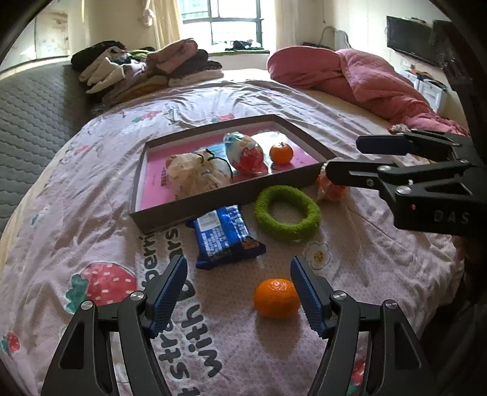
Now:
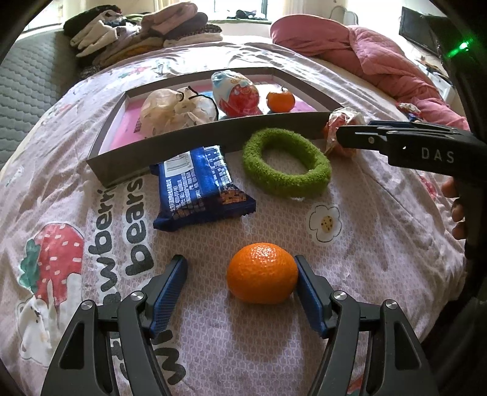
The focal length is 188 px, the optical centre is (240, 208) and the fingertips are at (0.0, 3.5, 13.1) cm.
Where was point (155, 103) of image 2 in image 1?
[181, 167]
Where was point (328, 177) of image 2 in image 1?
[317, 223]
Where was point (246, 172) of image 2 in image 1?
[258, 224]
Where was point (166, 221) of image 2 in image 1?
[204, 263]
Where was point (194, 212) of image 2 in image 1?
[224, 256]
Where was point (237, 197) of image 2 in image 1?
[253, 244]
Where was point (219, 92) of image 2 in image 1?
[231, 154]
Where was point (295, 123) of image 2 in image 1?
[293, 176]
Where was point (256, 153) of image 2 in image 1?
[264, 209]
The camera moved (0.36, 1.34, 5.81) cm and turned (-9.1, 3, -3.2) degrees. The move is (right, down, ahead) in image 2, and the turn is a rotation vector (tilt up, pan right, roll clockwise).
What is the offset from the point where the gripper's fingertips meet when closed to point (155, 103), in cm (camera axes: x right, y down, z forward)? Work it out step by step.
Same point in image 1: (181, 167)
Lens distortion: too large to triangulate
Estimated depth ~ 15.9 cm
Right of the camera ~ -8.8 cm
Down from the camera ~ -10.9 cm
Offset = (right, down, depth) - fingertips = (-8.8, -10.9, 15.9) - (0.0, 3.5, 13.1) = (-8.8, -14.4, 2.8) cm
Between the fingers? no
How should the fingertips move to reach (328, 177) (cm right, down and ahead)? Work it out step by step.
Same point in image 1: (317, 223)
Lens distortion: small
With the camera's turn undone = (317, 223) rotated by (9.1, -3, 3.2) degrees = (305, 197)
Shift in x = 305 - 328 = -23 px
Pixels from centre = 305 - 240 = 65 px
Depth = (focal length * move right - pixels from centre * move ahead) / shift = (188 * 0.36 - 65 * 5.81) / (-23) = (67.68 - 377.65) / (-23) = -309.97 / (-23) = 13.5 cm
Right of the camera ~ 6.9 cm
Down from the camera ~ -2.5 cm
Offset = (right, down, depth) - fingertips = (6.9, -2.5, 13.5) - (0.0, 3.5, 13.1) = (6.9, -6.0, 0.4) cm
Between the fingers? no
